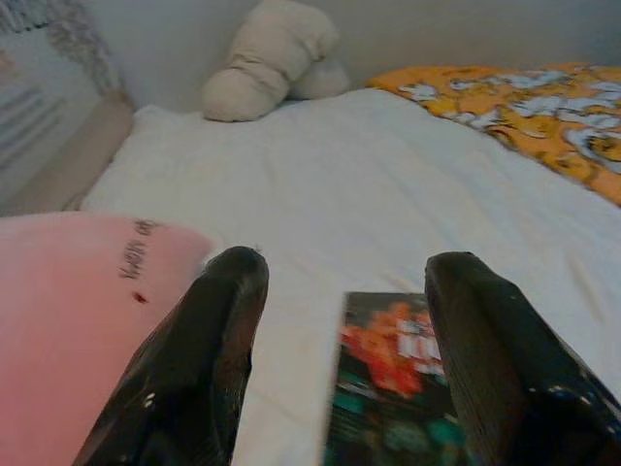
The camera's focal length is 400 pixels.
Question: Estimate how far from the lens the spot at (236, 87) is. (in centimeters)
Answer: 91.1

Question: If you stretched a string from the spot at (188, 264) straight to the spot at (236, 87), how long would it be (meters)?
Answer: 0.686

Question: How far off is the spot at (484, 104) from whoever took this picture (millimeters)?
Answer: 924

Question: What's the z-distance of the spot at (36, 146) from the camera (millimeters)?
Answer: 600

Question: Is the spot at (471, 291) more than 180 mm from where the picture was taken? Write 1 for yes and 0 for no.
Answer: 0

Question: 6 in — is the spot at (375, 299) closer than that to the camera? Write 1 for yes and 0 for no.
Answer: 0

